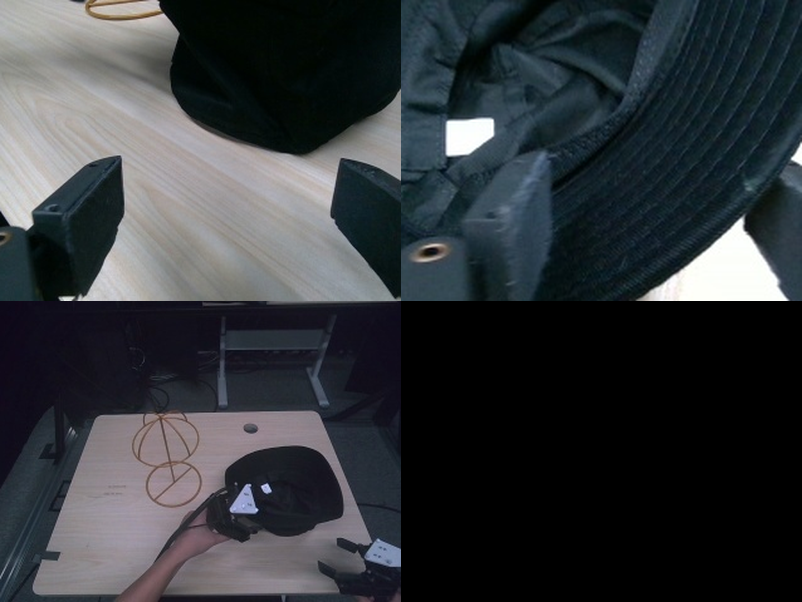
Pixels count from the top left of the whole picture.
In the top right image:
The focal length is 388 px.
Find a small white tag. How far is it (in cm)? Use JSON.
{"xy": [469, 134], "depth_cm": 23.7}
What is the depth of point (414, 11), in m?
0.227
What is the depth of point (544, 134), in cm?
23.0
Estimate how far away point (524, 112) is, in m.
0.238
